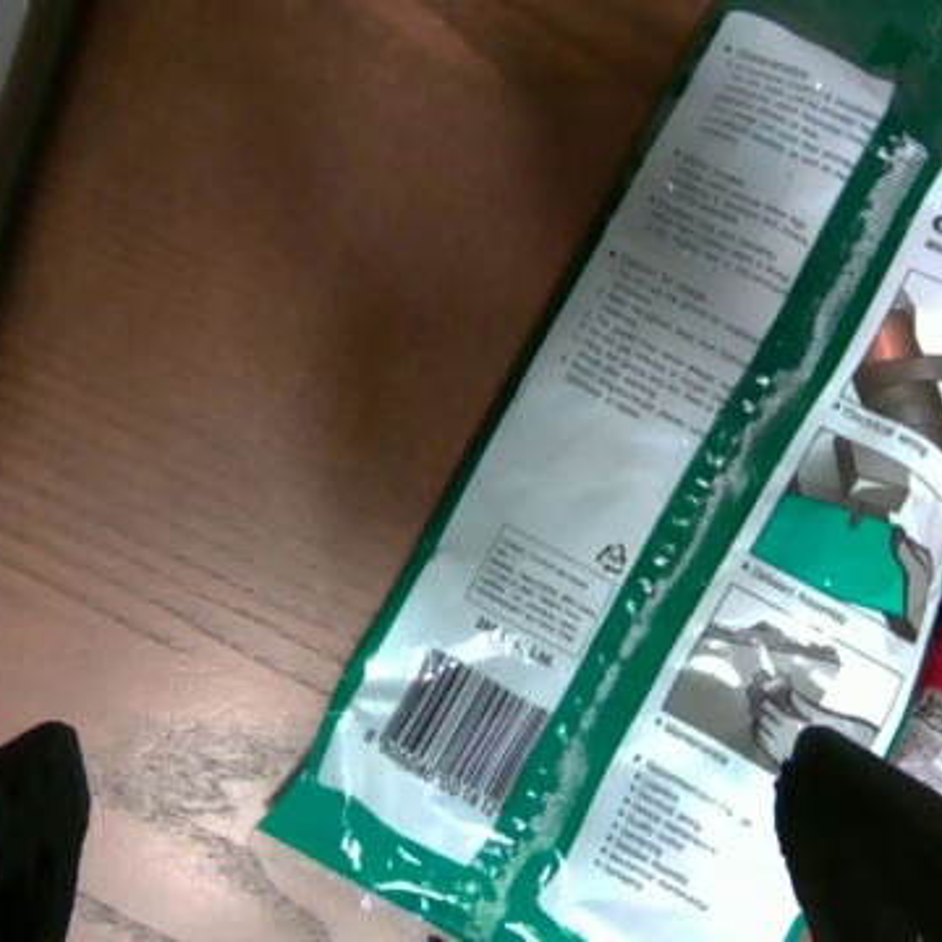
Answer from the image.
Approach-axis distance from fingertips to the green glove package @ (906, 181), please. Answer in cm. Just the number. 16.3
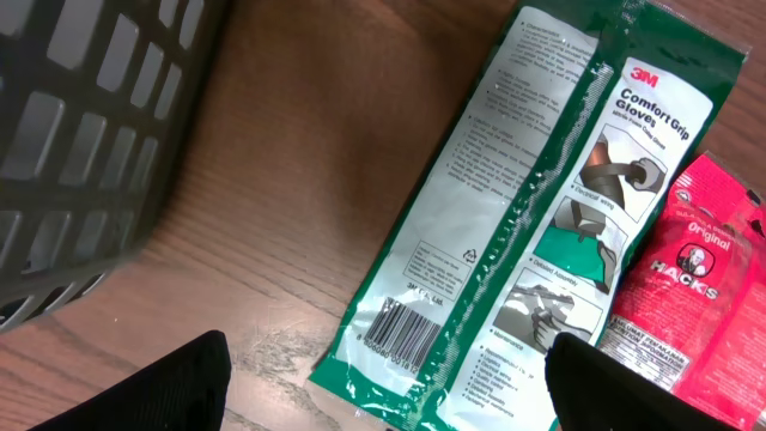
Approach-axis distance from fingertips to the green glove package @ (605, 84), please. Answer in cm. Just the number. 16.4
